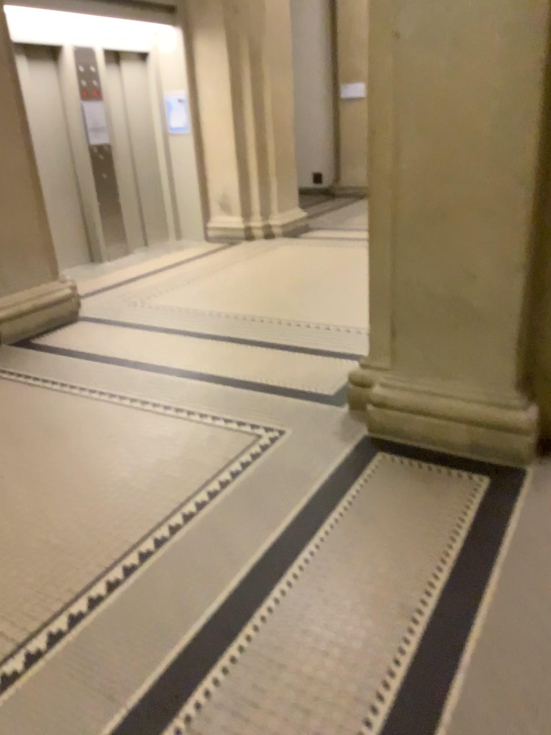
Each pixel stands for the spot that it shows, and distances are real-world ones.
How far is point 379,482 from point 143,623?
1.06 meters

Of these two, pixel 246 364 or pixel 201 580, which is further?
pixel 246 364

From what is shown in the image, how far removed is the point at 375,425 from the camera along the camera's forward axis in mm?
2732

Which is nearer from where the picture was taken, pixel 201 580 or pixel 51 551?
pixel 201 580

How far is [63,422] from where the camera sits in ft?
10.2

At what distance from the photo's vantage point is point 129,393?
3.39 meters

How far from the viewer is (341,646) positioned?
5.50ft

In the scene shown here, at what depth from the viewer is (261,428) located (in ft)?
9.56

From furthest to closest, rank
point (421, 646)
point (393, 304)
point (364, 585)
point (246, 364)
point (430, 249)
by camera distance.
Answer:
point (246, 364) → point (393, 304) → point (430, 249) → point (364, 585) → point (421, 646)

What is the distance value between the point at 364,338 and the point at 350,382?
1.01 meters

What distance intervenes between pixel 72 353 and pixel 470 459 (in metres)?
2.73

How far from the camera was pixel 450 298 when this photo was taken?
2.44 m

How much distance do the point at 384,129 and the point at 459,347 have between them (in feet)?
3.14

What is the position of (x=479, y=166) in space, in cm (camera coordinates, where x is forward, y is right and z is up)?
(221, 76, 71)

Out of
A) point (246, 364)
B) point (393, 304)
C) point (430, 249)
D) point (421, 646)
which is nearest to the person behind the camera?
point (421, 646)

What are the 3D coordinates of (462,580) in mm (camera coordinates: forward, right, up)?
(1877, 588, -691)

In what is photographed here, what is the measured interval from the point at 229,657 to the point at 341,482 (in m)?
0.92

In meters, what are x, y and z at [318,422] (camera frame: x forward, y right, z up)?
(2.93, 0.22, -0.31)

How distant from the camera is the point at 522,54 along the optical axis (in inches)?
79.1

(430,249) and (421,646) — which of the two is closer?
(421,646)

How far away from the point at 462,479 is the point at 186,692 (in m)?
1.35

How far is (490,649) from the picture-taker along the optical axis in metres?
1.63

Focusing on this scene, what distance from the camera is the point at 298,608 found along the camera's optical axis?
1815mm
